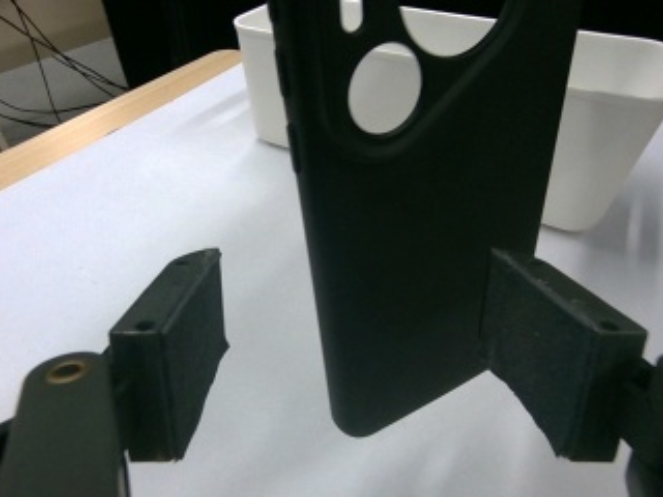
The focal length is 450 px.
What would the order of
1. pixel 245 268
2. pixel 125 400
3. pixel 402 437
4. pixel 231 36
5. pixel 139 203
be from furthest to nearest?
1. pixel 231 36
2. pixel 139 203
3. pixel 245 268
4. pixel 402 437
5. pixel 125 400

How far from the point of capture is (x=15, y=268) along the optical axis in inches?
10.42

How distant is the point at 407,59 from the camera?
0.882 feet

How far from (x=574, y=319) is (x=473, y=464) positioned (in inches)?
5.53

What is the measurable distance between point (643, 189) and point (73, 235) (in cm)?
40.8

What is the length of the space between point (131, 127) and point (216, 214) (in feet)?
0.541

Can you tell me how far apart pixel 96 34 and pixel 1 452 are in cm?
180.6

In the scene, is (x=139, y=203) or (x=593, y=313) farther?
(x=139, y=203)

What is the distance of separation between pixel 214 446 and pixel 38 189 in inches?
9.94

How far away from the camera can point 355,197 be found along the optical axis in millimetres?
123

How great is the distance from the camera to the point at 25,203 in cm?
31.3

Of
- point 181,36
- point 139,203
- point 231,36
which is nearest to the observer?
point 139,203

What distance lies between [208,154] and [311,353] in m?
0.213

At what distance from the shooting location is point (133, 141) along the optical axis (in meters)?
0.384

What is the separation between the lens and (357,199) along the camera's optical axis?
0.123 metres

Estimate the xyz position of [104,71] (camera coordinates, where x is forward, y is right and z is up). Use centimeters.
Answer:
(158.5, -81.8, 63.9)

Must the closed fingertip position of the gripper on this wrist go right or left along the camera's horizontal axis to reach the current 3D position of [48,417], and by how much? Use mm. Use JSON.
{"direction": "left", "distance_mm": 41}

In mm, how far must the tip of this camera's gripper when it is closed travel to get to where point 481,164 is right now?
57

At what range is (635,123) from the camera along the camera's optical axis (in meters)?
0.238

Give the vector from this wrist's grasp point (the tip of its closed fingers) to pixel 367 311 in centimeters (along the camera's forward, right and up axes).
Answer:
(2.8, 0.6, -1.2)

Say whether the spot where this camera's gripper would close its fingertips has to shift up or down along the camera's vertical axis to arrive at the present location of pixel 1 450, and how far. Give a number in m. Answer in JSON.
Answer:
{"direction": "down", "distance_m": 0.020}

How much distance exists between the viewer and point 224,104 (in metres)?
0.440

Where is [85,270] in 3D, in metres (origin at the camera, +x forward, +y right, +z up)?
(0.265, -0.148, -0.013)

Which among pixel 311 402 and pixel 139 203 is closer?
pixel 311 402

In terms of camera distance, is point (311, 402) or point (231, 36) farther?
point (231, 36)

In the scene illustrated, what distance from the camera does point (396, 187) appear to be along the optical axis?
5.03 inches

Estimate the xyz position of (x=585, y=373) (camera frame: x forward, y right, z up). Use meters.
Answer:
(0.070, 0.039, -0.019)
